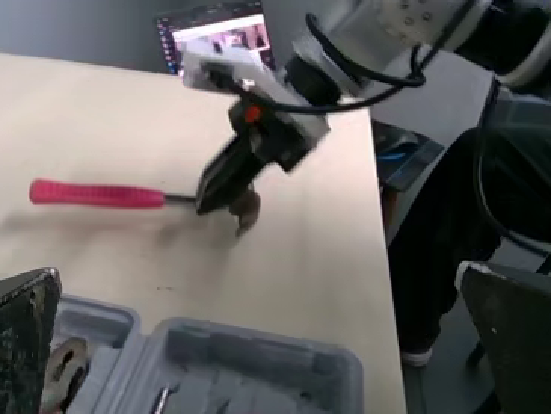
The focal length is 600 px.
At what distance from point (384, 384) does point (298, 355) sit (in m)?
0.053

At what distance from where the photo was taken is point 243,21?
1.195 metres

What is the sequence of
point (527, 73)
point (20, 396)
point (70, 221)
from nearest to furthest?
point (20, 396) < point (527, 73) < point (70, 221)

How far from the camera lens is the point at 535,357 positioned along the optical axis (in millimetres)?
85

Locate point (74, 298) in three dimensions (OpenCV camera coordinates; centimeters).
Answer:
(-11.7, 5.4, 33.6)

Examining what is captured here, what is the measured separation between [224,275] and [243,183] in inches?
2.76

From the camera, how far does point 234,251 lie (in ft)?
1.420

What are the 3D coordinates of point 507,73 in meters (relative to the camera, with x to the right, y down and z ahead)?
(0.145, -0.084, 0.394)

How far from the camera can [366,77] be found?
0.401 metres

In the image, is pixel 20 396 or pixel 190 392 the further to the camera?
pixel 190 392

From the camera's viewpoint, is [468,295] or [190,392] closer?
[468,295]

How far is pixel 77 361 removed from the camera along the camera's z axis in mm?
297

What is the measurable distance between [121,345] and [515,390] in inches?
10.25

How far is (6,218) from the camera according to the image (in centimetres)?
43.0

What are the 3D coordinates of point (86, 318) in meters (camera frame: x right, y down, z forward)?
(-0.108, 0.064, 0.329)

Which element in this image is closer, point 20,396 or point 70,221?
point 20,396

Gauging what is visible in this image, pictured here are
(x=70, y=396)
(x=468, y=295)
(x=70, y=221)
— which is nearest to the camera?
(x=468, y=295)

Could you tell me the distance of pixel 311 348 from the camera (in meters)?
0.324

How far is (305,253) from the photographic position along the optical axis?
1.459ft

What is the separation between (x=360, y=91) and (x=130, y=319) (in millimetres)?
210

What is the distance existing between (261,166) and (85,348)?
0.600 feet

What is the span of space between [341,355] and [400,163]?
755mm

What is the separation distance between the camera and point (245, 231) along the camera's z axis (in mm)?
459
